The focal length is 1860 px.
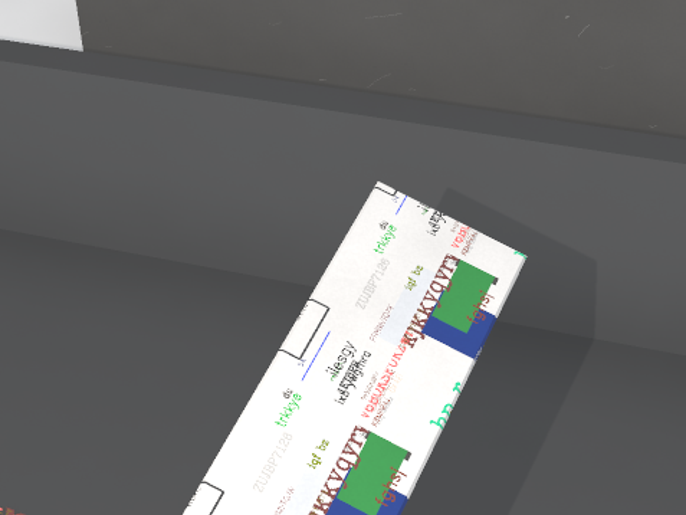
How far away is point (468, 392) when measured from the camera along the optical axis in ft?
1.889

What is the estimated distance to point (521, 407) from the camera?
56.9cm

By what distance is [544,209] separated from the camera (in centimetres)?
56.8

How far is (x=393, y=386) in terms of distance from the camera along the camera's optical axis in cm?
45.8

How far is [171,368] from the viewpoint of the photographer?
589 mm

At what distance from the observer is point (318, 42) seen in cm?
70.3

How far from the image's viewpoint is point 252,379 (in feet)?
1.916

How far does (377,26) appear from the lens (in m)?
0.690

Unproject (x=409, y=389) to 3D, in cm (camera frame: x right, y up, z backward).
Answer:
(1.6, -3.2, -45.9)

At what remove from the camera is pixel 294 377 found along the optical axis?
0.452 meters
